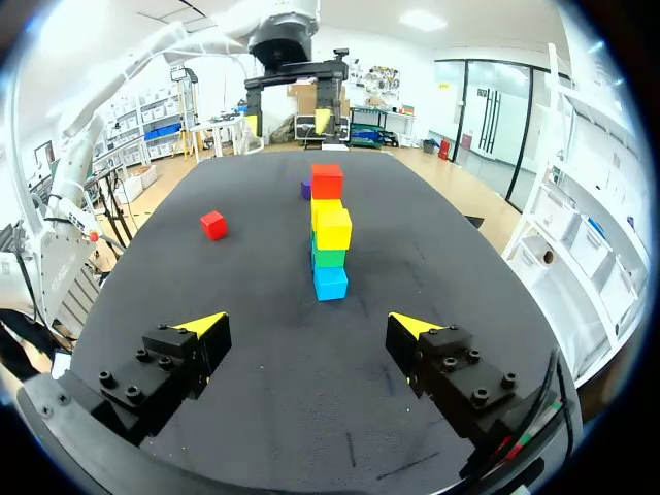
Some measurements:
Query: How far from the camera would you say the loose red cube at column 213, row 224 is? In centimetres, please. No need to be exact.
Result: approximately 30cm
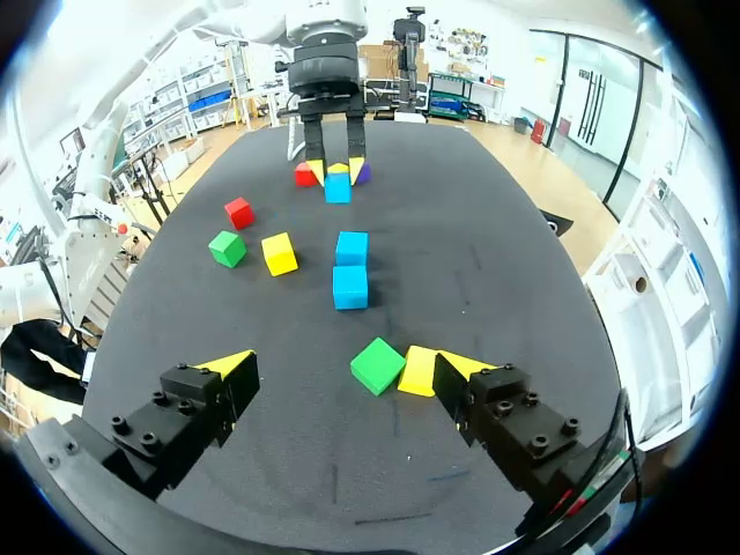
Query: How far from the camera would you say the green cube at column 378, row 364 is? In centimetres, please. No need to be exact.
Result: approximately 17cm
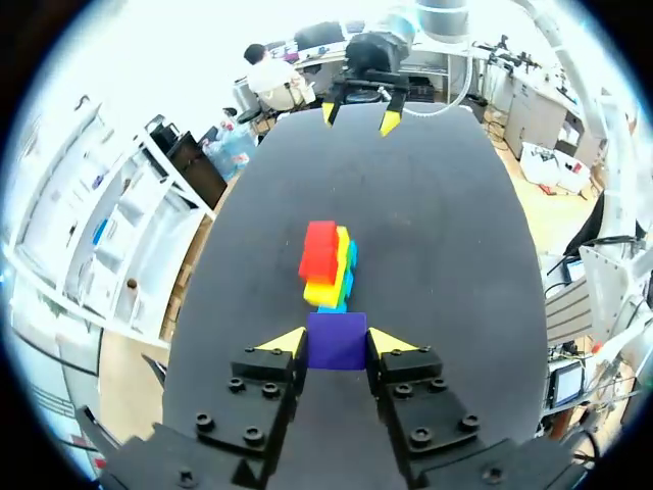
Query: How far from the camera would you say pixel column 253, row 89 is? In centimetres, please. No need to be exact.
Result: approximately 148cm
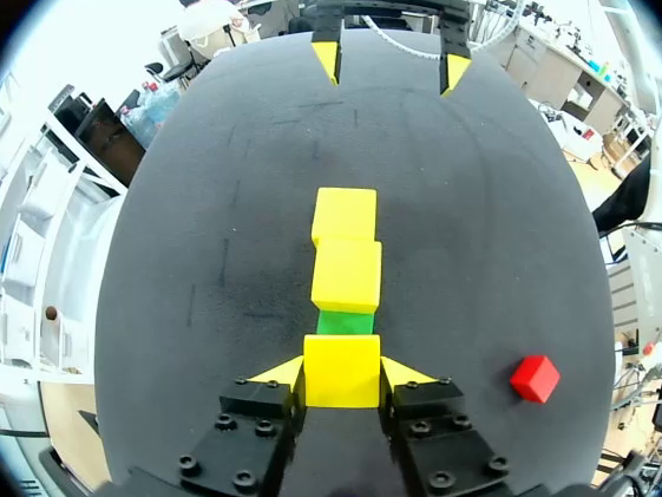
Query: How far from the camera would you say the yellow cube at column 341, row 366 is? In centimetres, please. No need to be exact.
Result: approximately 9cm
